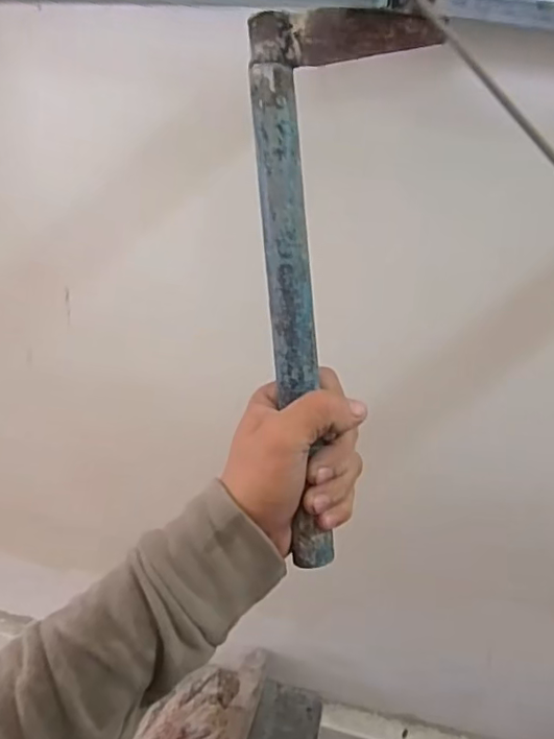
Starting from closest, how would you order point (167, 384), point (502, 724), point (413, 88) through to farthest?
1. point (413, 88)
2. point (167, 384)
3. point (502, 724)

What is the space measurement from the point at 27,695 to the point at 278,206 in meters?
0.29

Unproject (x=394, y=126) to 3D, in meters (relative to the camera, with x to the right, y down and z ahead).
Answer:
(0.097, -0.200, 0.485)

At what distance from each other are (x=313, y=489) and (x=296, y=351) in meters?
0.08

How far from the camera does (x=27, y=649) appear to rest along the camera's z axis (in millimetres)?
324

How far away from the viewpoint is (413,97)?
47.0 cm

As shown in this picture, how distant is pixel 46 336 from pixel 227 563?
0.42 m

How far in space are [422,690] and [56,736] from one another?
644mm

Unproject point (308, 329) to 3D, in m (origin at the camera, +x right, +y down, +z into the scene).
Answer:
(0.019, -0.024, 0.359)

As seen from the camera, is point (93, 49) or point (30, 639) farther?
point (93, 49)

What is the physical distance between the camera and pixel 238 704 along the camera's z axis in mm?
779

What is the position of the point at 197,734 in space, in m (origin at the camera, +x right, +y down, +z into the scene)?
(-0.075, 0.345, 0.587)

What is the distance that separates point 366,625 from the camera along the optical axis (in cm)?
83.4

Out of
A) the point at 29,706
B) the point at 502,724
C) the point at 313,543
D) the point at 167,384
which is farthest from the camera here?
the point at 502,724

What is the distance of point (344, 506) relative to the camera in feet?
1.21

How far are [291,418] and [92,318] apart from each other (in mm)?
375

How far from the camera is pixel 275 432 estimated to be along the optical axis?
0.34m

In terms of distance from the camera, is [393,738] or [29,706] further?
[393,738]

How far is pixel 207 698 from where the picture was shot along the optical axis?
0.59m

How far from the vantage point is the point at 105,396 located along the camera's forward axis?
0.69 metres

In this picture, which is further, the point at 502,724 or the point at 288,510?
the point at 502,724

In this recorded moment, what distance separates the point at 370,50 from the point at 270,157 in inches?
3.34

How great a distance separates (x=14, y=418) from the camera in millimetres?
772
